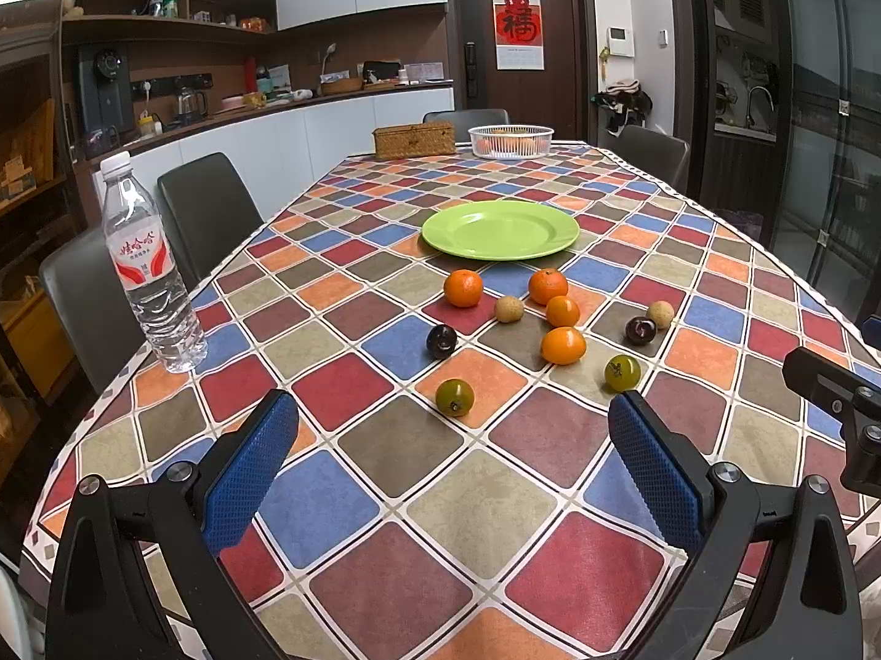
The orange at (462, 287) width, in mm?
37 mm or so.
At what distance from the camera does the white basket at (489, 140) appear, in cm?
Close to 99.6 cm.
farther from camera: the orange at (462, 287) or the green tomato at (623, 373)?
The orange.
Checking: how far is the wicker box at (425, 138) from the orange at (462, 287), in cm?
My estimate is 86.7 cm.
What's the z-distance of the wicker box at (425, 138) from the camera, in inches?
I'd say 43.2 in.
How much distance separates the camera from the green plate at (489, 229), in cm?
Close to 54.3 cm.
